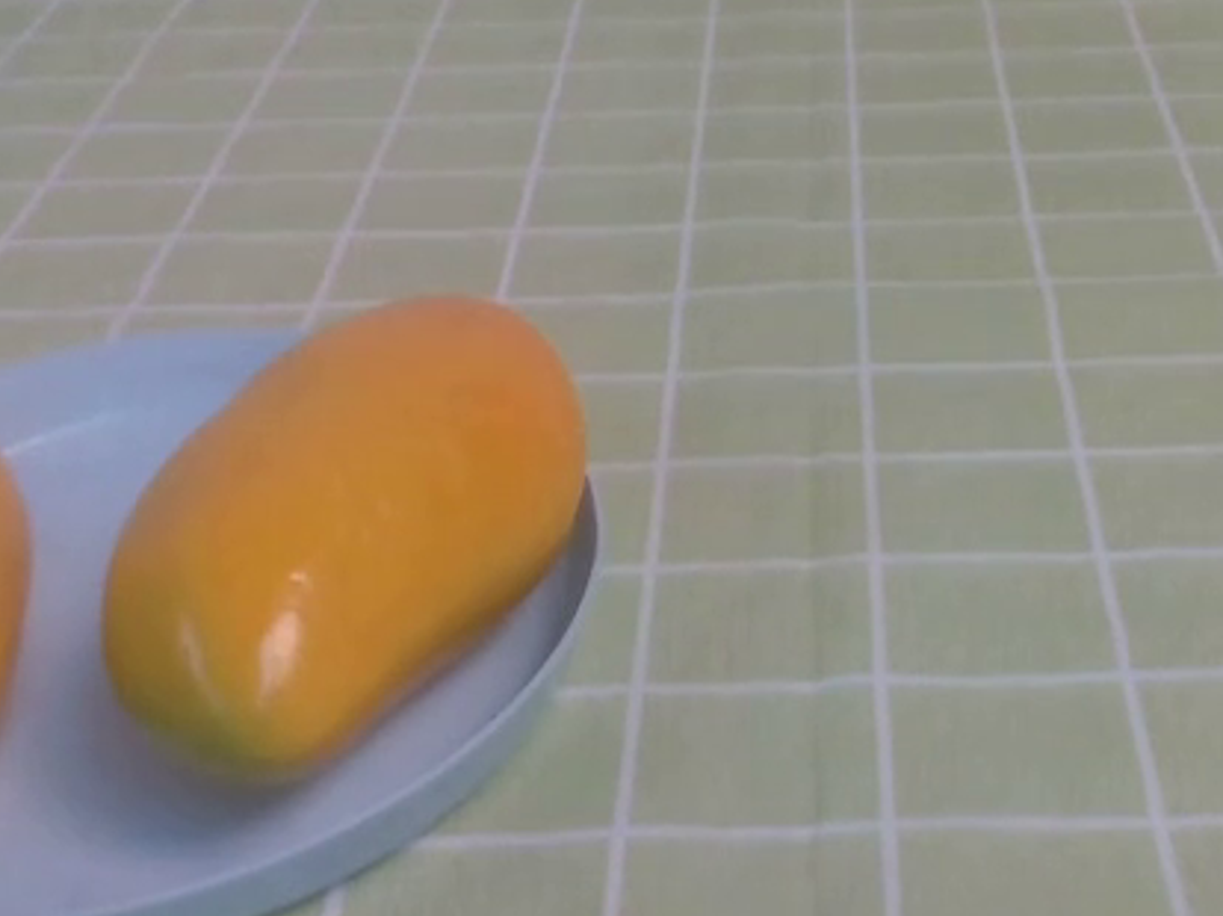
Is the plate @ (87, 852) closer to the image's left edge than to its right edge? Format: JSON
=> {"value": "yes"}
For the slowest grab of the yellow mango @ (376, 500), should the gripper parked at the right or left edge of the picture be used? Format: JSON
=> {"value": "right"}
Would pulling the yellow mango to the right bring it closer to the centre of the photo? Format: JSON
=> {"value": "yes"}
